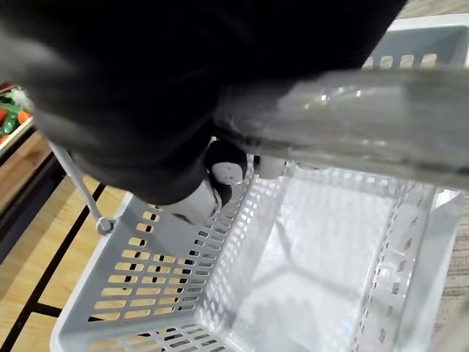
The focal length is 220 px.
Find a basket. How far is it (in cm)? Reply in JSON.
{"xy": [327, 259], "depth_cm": 30.0}
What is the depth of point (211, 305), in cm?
34.3
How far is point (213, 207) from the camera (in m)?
0.10
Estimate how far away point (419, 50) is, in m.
0.18
